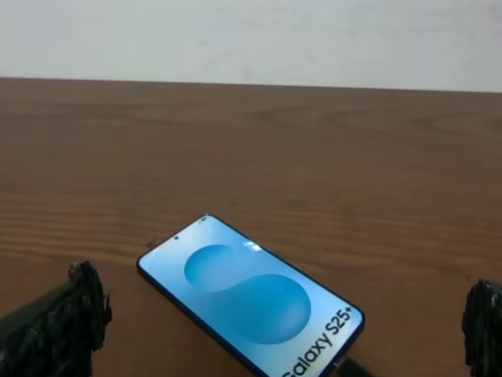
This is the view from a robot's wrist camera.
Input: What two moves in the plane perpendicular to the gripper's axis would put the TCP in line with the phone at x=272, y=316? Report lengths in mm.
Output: Left: 8 mm / down: 143 mm.
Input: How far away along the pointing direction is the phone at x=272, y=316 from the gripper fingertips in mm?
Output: 129 mm.
